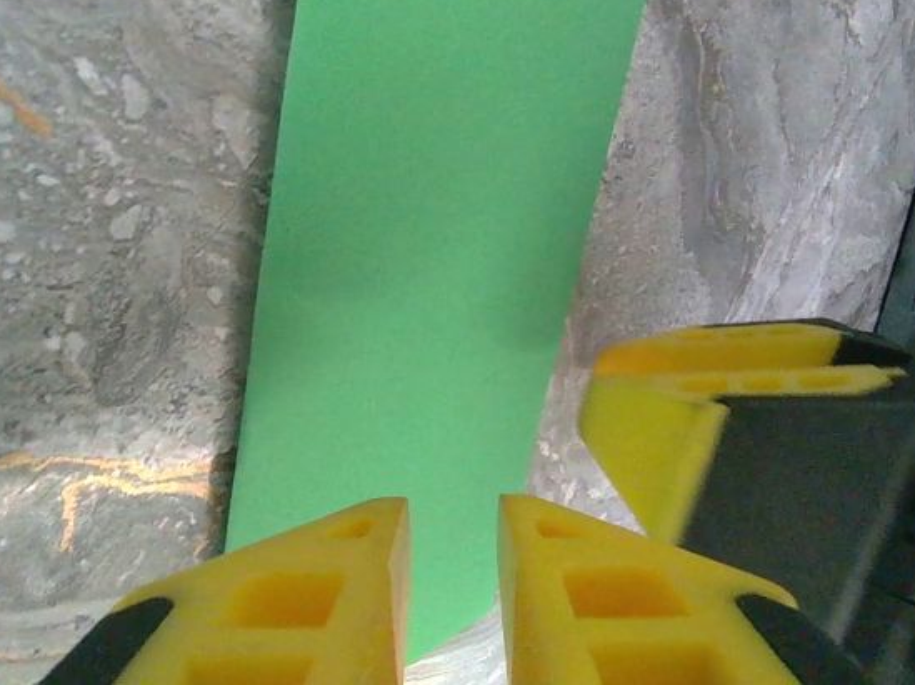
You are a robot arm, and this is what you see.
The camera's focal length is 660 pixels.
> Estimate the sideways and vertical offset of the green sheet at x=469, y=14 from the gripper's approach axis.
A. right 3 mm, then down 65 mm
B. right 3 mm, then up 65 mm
B.
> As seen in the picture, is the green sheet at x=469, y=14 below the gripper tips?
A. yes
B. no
B.
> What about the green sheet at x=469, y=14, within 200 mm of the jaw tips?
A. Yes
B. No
A.
